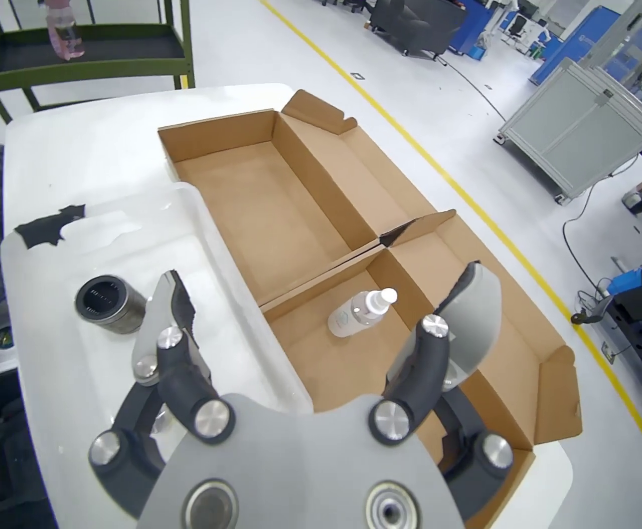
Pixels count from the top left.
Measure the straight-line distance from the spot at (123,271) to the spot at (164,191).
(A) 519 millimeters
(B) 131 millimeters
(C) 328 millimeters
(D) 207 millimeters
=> (B) 131 millimeters
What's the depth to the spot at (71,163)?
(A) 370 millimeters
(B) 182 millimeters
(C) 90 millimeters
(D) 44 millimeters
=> (A) 370 millimeters
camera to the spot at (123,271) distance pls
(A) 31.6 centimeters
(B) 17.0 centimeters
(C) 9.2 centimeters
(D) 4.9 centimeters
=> (A) 31.6 centimeters
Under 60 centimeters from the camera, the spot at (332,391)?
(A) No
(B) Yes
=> (B) Yes
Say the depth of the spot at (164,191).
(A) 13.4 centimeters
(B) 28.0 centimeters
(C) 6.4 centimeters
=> (B) 28.0 centimeters
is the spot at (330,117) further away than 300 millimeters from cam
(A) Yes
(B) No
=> (A) Yes
